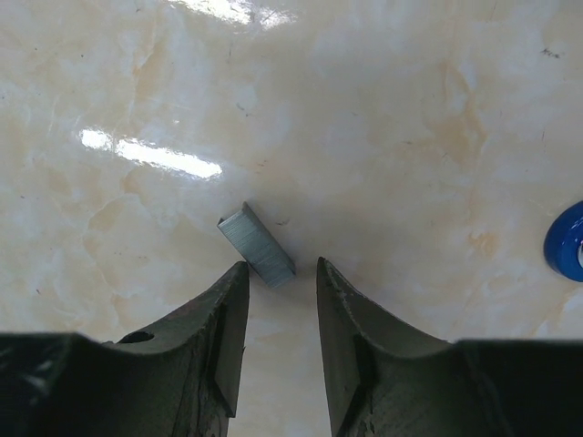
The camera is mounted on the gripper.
sensor-to-point at column 320, row 47 distance: 11.8 cm
sensor-to-point at column 289, row 127 distance: 12.8 cm
sensor-to-point at column 145, row 264 distance: 15.0 cm
sensor-to-point at column 203, row 167 distance: 13.4 cm
sensor-to-point at column 578, row 108 distance: 12.7 cm
